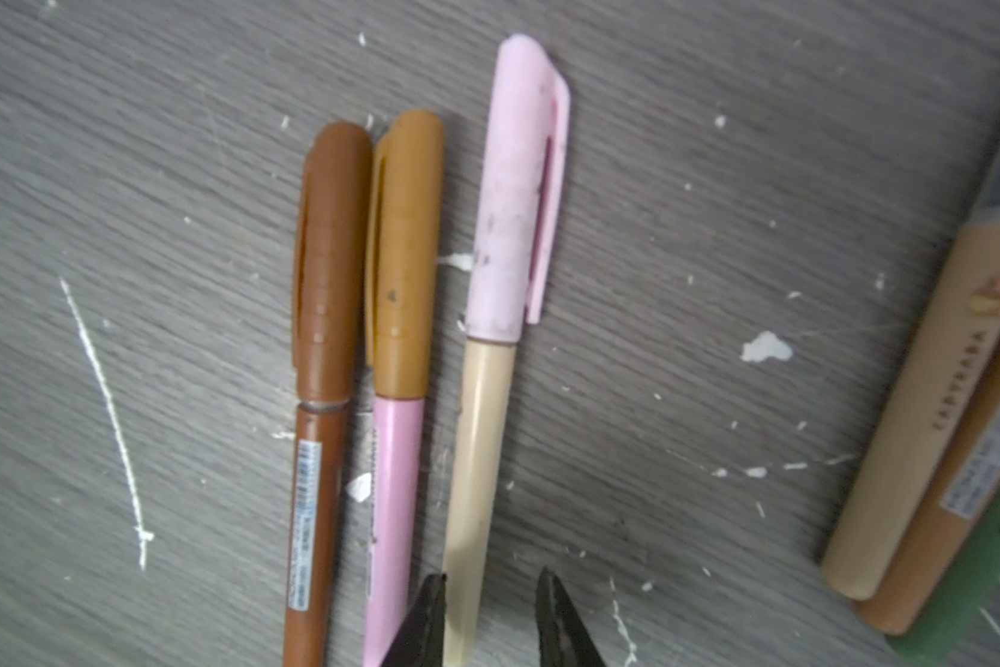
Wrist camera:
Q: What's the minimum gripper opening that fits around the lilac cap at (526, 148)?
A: Looks like 18 mm.
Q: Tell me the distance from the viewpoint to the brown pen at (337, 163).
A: It's about 87 mm away.
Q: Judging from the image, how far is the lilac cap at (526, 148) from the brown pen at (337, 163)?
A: About 40 mm.
